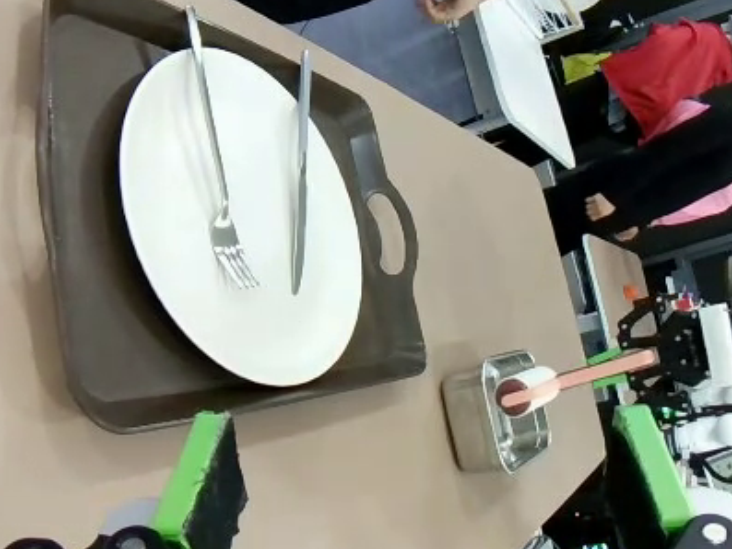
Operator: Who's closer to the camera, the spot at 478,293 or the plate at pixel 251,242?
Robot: The plate at pixel 251,242
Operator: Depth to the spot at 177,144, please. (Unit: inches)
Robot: 17.3in
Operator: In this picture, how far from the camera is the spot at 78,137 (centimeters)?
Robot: 38.3cm
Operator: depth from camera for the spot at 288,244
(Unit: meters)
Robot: 0.525m
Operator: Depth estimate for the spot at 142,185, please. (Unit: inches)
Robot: 15.7in
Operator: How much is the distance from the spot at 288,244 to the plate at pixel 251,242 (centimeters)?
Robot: 4.6cm
